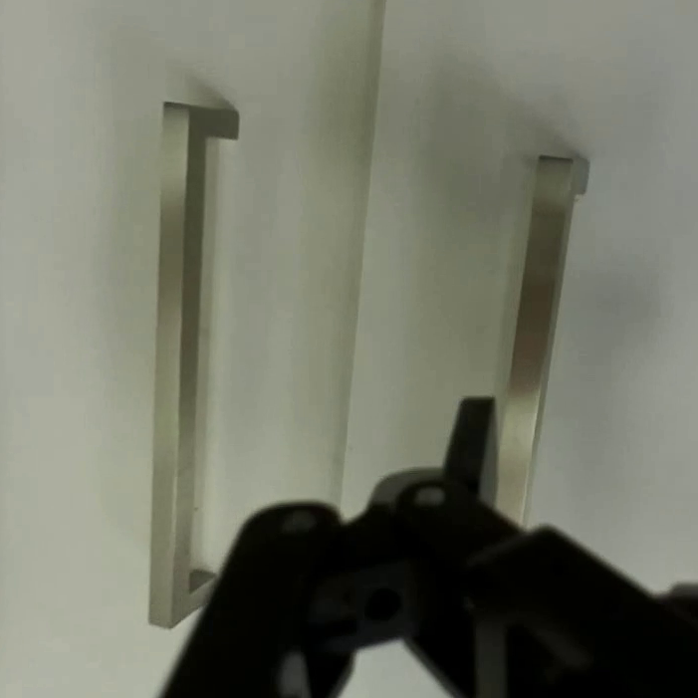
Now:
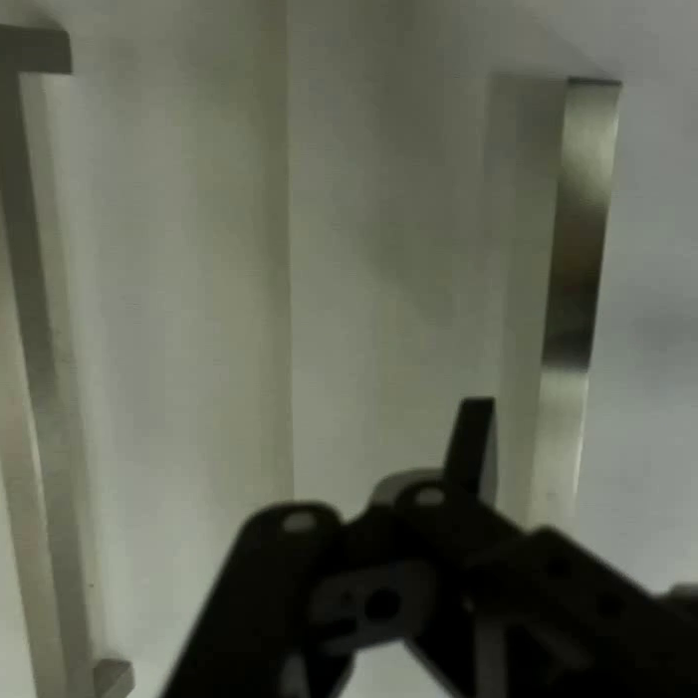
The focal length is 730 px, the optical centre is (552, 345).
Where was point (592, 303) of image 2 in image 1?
[551, 306]
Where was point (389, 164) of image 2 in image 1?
[433, 210]
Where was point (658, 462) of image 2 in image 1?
[606, 436]
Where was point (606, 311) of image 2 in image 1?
[573, 320]
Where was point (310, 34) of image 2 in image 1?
[389, 123]
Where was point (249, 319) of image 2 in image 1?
[332, 316]
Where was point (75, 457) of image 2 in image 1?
[200, 408]
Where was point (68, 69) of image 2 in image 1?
[235, 136]
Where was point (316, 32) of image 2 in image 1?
[393, 122]
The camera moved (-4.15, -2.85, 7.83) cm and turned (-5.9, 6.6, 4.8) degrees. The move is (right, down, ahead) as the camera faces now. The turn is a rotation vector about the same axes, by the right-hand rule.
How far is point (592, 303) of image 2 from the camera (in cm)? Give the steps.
Match in image 1: (551, 306)
Lens distortion: small
Without the rotation = (551, 306) rotated by (5.9, -6.6, -4.8) degrees = (460, 233)
Shift in x = 460 - 592 = -132 px
Pixels from centre = 460 - 552 = -92 px
Depth = (focal length × move right - pixels from centre × move ahead) / shift = (730 × (-4.15) - (-92) × 7.83) / (-132) = (-3029.5 - (-720.36)) / (-132) = -2309.14 / (-132) = 17.5 cm
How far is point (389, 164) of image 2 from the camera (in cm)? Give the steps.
Match in image 1: (433, 210)
Lens distortion: small
Without the rotation = (433, 210) rotated by (5.9, -6.6, -4.8) degrees = (326, 140)
Shift in x = 326 - 389 = -63 px
Pixels from centre = 326 - 552 = -226 px
Depth = (focal length × move right - pixels from centre × move ahead) / shift = (730 × (-4.15) - (-226) × 7.83) / (-63) = (-3029.5 - (-1769.58)) / (-63) = -1259.92 / (-63) = 20.0 cm
